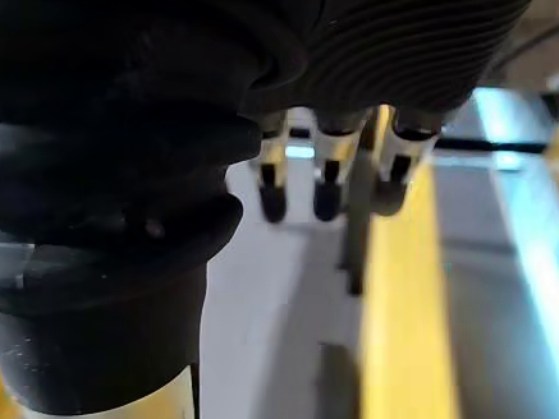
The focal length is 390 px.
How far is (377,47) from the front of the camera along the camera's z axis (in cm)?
7.8

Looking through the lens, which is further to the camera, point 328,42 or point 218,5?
point 328,42

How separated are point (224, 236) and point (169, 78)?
30mm

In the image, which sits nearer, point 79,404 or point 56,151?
point 56,151

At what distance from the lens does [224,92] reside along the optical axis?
63 mm

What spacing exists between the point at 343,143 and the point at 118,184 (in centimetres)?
10.9

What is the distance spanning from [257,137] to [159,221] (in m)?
0.023

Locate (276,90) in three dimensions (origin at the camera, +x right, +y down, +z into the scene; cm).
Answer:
(-0.1, -2.6, 8.8)

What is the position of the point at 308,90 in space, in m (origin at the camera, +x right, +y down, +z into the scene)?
(0.006, -0.026, 0.089)

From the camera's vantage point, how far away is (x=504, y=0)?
75 millimetres

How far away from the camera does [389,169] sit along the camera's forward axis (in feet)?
0.474

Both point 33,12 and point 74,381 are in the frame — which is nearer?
point 33,12

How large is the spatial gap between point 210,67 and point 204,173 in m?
0.016

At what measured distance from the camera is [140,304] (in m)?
0.067

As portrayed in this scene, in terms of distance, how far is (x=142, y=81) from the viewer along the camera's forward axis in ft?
0.177

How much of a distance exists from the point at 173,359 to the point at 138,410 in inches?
0.48

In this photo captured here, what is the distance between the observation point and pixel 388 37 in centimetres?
7.7

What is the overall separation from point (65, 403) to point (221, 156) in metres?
0.056

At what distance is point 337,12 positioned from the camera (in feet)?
0.224

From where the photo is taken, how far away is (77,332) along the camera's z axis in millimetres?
63

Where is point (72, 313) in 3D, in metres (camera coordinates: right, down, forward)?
(-0.033, 0.017, 0.060)
